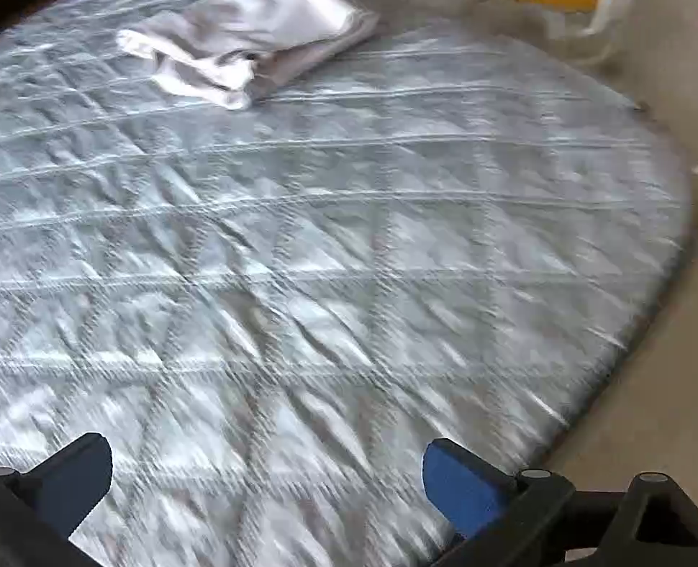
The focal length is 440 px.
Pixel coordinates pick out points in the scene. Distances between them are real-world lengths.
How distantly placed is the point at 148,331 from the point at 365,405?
107 mm

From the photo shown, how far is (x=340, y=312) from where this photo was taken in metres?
0.215

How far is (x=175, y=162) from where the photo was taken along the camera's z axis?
27.7 cm

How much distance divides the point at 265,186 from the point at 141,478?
165 mm

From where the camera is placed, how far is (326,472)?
6.99 inches

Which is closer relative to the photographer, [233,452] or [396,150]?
[233,452]

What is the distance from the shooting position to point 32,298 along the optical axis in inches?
8.89

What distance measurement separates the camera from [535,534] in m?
0.071

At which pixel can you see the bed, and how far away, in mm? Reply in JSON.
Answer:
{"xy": [265, 277], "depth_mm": 227}

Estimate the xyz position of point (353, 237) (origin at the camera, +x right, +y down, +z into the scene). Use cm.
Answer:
(0.3, -2.3, 23.9)

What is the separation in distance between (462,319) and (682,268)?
0.485 feet

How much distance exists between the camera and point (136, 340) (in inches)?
8.28

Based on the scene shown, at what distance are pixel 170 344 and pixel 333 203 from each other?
0.360 feet

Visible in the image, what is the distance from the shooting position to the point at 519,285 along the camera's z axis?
0.218 metres

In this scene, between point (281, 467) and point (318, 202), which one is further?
point (318, 202)

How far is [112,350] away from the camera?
20.8 cm

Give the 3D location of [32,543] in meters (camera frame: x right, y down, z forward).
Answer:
(-0.048, 0.042, 0.056)

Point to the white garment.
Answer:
(257,32)
